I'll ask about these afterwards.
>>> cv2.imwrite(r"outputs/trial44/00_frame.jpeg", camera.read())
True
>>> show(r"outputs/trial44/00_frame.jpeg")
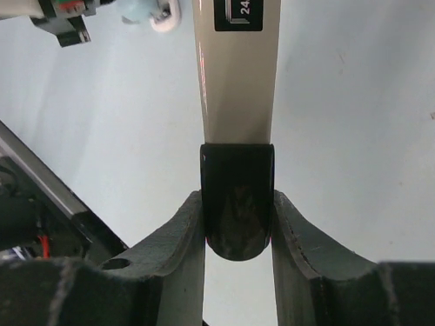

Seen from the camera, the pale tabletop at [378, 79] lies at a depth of 21.3 centimetres.
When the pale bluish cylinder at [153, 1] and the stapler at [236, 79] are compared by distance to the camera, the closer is the stapler.
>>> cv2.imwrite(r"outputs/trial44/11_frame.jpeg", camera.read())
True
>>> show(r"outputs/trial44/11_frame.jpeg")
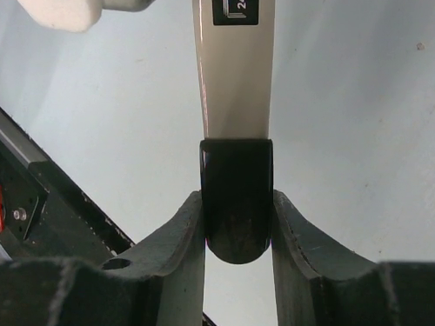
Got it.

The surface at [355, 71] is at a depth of 20.2 centimetres.
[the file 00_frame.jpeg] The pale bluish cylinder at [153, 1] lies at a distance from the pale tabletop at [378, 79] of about 18.4 centimetres.
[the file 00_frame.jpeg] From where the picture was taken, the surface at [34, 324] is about 3.2 centimetres away.
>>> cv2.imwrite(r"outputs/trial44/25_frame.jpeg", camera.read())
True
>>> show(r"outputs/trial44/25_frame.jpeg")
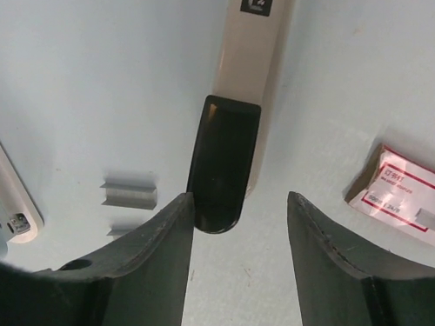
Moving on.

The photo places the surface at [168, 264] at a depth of 10.1 centimetres.
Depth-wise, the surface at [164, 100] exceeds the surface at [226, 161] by 5.4 centimetres.
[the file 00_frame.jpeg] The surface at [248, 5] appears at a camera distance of 10.9 centimetres.
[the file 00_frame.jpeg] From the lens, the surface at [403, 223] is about 21.2 centimetres away.
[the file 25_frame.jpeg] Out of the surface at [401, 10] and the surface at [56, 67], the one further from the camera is the surface at [56, 67].
